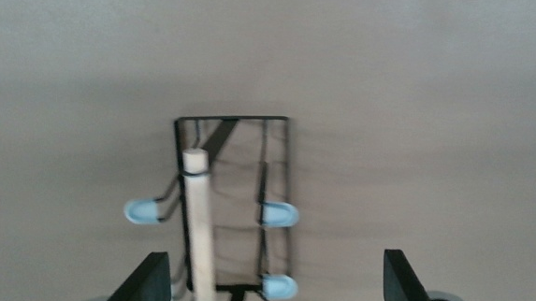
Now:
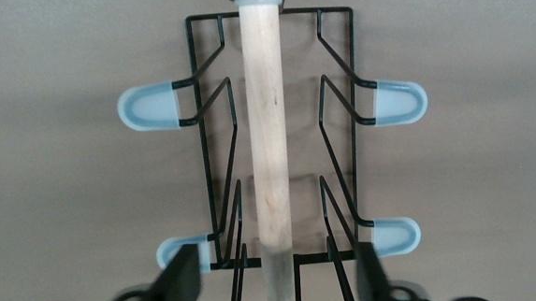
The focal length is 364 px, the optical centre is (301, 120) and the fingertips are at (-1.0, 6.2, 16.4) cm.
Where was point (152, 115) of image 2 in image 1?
[142, 215]
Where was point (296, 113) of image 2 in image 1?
[248, 185]
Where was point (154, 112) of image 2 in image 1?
[144, 213]
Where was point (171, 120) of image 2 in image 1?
[153, 218]
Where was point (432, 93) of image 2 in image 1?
[347, 177]
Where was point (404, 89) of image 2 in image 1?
[281, 207]
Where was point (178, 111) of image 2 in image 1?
[157, 213]
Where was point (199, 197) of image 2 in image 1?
[178, 239]
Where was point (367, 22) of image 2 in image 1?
[300, 127]
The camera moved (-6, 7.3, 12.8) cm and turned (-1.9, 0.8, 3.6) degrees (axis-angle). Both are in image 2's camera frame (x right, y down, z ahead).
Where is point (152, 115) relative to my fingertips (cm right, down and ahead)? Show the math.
Same point in image 1: (142, 215)
Lens distortion: small
Corrected for the turn = (142, 215) rotated by (1.9, -0.8, -3.6) degrees = (143, 213)
Parallax in y = 213 - 115 = 98 px
Pixels from centre = 213 - 120 = 93 px
Depth = (focal length * move down - pixels from centre * move ahead) / parallax = (364 * 7.3 - 93 * 12.8) / 98 = (2657.2 - 1190.4) / 98 = 1466.8 / 98 = 15.0 cm
Right of the camera = (x - centre x) * depth / focal length = (152 - 301) * 15.0 / 364 = -6.1 cm
Down from the camera = (y - centre y) * depth / focal length = (115 - 120) * 15.0 / 364 = -0.2 cm
Offset = (right, down, depth) - fingertips = (-6.1, -0.2, 15.0) - (-1.0, 6.2, 16.4) = (-5.1, -6.4, -1.4) cm
If I closed now, would that point be between the fingertips? no
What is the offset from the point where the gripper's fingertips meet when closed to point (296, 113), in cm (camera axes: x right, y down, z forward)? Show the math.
Same point in image 1: (248, 185)
Lens distortion: small
Corrected for the turn = (248, 185) rotated by (1.9, -0.8, -3.6) degrees = (247, 176)
Parallax in y = 176 - 113 = 63 px
Pixels from centre = 176 - 120 = 56 px
Depth = (focal length * move down - pixels from centre * move ahead) / parallax = (364 * 7.3 - 56 * 12.8) / 63 = (2657.2 - 716.8) / 63 = 1940.4 / 63 = 30.8 cm
Right of the camera = (x - centre x) * depth / focal length = (296 - 301) * 30.8 / 364 = -0.4 cm
Down from the camera = (y - centre y) * depth / focal length = (113 - 120) * 30.8 / 364 = -0.6 cm
Offset = (right, down, depth) - fingertips = (-0.4, -0.6, 30.8) - (-1.0, 6.2, 16.4) = (0.6, -6.8, 14.4) cm
If I closed now, would that point be between the fingertips? no
